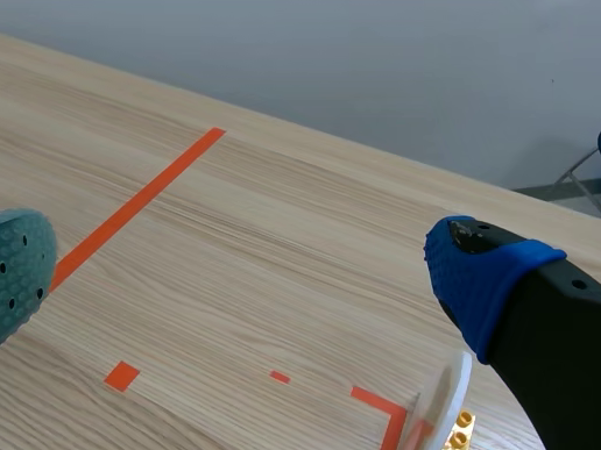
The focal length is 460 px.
- Say whether point <14, 57> sits closer to the lens than point <209, 294> does. Format: JSON
- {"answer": false}
- Which is the more distant of point <383, 47> and point <5, 65>? Format: JSON
- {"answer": "point <383, 47>"}
- how much behind point <126, 304> is point <487, 14>
Give it in millimetres. A rough figure will do. Format: JSON
- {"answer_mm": 687}
- How far off is point <106, 214> from whoever took this picture? Give it in millimetres. A rough figure will do. Format: JSON
- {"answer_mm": 460}
- distance from point <487, 14> to point <383, 47>? Give it in millimetres. A rough figure will do. Format: JSON
- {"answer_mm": 258}
